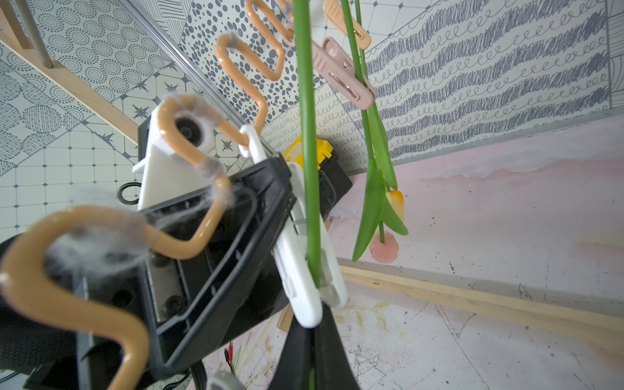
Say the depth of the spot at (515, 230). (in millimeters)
313
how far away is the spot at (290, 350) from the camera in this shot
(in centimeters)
6.8
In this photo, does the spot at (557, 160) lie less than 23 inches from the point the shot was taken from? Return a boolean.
True
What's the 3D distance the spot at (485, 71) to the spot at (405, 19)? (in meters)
0.165
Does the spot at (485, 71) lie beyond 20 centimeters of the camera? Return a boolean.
True
